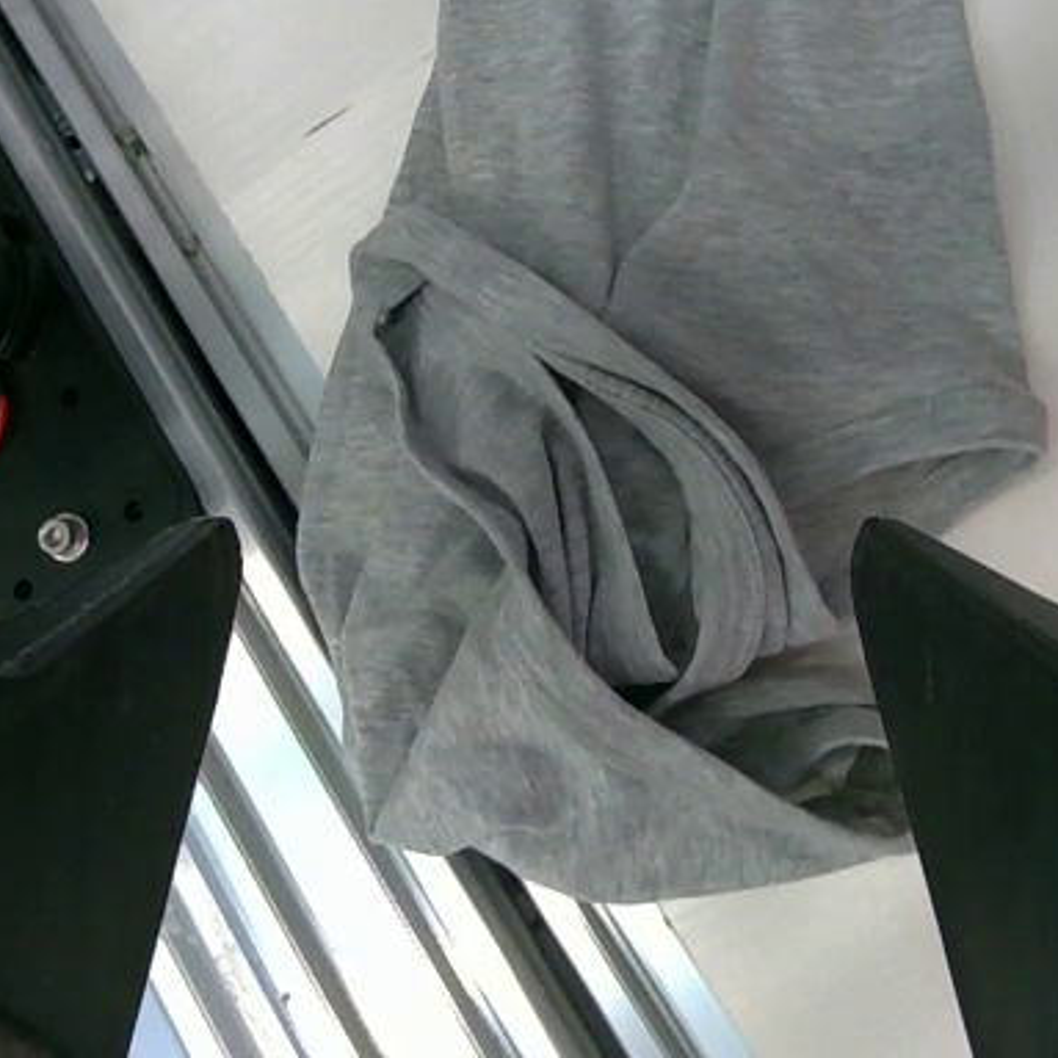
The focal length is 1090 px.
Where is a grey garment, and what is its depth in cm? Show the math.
Location: (683, 324)
Opposite edges: (352, 316), (1012, 316)
Size in pixels = 1012 − 352 = 660 px
Physical size ≈ 17.5 cm
Depth = focal length × physical size / size in pixels = 1090 × 17.5 / 660 = 28.9 cm
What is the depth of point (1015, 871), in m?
0.10
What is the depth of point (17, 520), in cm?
31.4
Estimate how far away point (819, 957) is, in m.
0.27
